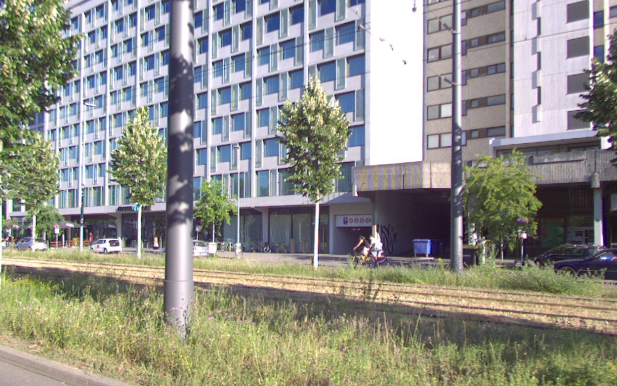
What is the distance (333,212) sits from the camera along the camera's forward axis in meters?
43.5

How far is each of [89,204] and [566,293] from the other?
2302 inches

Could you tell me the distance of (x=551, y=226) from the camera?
38213 mm

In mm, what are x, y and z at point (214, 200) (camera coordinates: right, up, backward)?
(-7514, -590, -38679)

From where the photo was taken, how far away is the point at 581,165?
31203 mm

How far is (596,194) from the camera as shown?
3695 centimetres

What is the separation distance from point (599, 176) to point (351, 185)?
590 inches

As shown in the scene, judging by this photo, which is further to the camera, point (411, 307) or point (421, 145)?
point (421, 145)

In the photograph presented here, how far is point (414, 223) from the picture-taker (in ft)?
152

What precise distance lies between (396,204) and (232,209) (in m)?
14.0

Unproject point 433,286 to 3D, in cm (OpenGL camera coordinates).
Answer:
(328, -244, -1348)

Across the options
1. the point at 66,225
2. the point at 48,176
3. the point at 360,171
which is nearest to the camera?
the point at 48,176

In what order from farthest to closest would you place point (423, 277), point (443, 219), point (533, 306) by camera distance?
1. point (443, 219)
2. point (423, 277)
3. point (533, 306)

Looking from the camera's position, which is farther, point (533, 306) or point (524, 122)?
point (524, 122)

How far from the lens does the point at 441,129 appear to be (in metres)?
49.1

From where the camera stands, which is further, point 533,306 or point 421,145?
point 421,145

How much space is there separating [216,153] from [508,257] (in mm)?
27431

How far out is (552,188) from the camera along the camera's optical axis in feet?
126

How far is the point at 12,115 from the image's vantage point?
8.54 meters

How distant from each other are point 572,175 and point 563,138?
7180 mm

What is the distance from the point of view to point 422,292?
11900 millimetres

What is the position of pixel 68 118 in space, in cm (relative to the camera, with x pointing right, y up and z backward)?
(-3201, 968, -6333)

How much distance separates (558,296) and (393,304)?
462 centimetres
